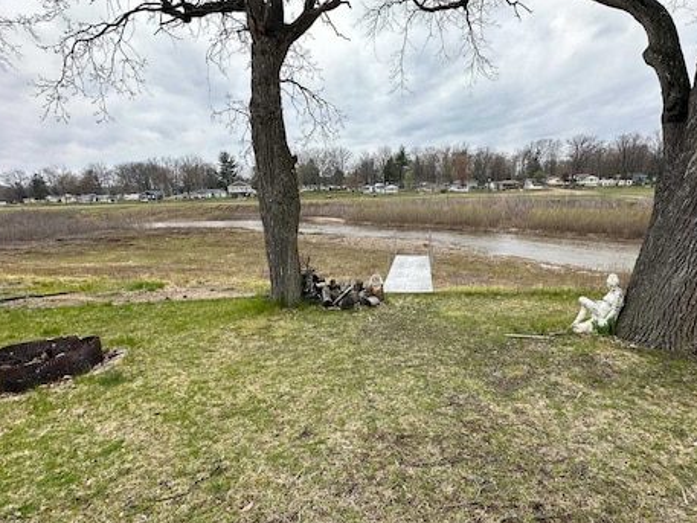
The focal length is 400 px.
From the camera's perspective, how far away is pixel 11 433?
2.70 meters

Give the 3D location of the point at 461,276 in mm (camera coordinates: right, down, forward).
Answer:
(3928, 559, 13607)

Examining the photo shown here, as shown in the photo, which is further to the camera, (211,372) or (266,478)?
(211,372)

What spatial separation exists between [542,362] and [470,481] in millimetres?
1806

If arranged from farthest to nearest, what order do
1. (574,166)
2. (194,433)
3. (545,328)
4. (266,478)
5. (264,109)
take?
(574,166) > (264,109) > (545,328) > (194,433) > (266,478)

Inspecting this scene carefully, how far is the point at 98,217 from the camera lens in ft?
140

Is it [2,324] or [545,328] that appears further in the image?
[2,324]

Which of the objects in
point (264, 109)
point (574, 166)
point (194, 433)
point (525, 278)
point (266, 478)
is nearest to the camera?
point (266, 478)

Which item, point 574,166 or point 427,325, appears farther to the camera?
point 574,166

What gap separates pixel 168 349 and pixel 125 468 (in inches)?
80.9

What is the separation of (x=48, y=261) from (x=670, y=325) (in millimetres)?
23630

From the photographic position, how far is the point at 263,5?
16.5 feet

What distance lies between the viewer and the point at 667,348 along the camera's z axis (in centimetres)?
325

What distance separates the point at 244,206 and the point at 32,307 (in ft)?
146

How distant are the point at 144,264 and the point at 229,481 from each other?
17.9m

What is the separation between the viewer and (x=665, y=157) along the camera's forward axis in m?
3.27

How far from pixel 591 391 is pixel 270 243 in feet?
13.2

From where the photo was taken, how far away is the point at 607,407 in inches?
102

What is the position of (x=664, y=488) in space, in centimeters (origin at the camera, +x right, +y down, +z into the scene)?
(156, 112, 181)

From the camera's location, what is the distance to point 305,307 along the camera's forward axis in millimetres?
5624

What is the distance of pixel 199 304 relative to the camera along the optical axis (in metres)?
6.27

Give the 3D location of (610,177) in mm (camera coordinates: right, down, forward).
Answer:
(45283, -14263, 67224)

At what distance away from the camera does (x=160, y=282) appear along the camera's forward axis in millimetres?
9148
